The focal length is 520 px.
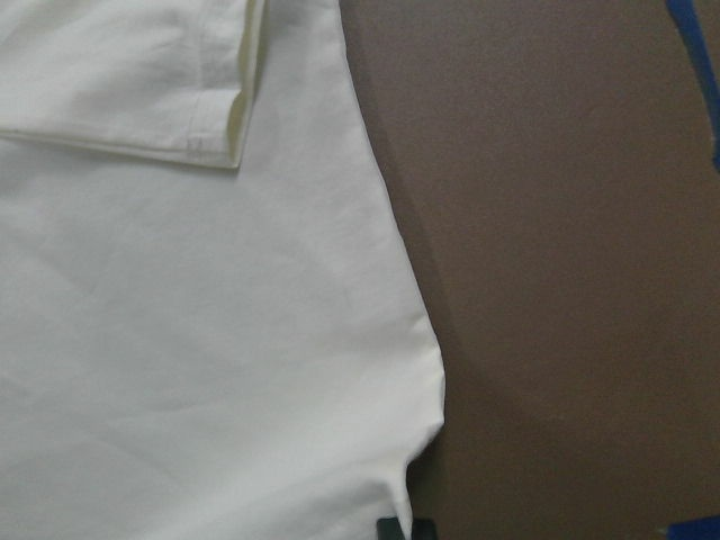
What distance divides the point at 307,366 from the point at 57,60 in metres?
0.181

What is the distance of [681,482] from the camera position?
0.674ft

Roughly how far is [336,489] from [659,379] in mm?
136

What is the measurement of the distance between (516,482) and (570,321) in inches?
2.74

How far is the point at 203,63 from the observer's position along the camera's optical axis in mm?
232

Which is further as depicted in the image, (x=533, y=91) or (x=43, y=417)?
(x=43, y=417)

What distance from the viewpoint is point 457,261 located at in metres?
0.218

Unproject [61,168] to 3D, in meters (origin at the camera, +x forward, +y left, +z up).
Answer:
(0.238, 0.138, 0.046)

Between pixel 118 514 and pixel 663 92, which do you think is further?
pixel 118 514

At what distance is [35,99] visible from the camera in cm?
23.9

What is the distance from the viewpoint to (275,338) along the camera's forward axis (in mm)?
226

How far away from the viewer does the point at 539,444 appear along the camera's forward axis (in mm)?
213

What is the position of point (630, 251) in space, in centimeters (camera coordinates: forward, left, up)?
(20.9, -10.8, 0.7)

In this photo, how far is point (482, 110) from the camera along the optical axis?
0.714ft

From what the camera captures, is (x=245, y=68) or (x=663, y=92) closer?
(x=663, y=92)

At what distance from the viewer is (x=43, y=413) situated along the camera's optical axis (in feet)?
0.780

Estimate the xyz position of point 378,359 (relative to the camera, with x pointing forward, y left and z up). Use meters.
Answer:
(0.220, -0.007, -0.039)

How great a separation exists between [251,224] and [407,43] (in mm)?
103

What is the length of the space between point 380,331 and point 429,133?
0.086 metres

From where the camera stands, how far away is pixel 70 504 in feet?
0.771

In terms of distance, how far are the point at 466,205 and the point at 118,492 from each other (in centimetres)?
19.9
